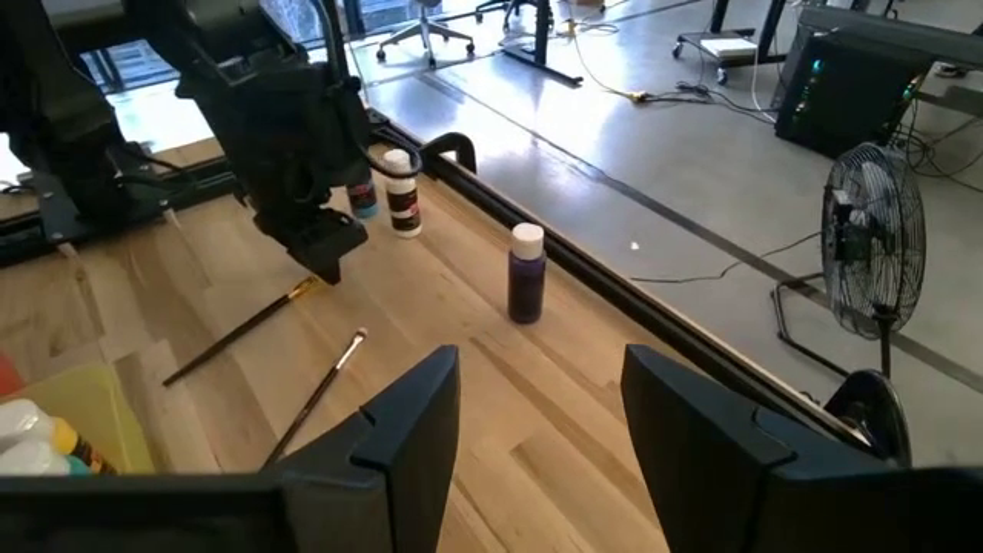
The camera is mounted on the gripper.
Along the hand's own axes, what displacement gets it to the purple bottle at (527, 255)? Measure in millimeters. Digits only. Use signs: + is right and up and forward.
(11, -79, 312)

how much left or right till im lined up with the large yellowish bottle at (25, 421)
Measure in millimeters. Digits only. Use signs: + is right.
-288

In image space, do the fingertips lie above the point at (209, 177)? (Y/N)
N

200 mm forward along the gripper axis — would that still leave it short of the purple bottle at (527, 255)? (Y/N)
Y

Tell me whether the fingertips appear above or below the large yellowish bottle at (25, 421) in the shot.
above

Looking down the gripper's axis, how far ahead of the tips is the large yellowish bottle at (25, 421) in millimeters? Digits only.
141

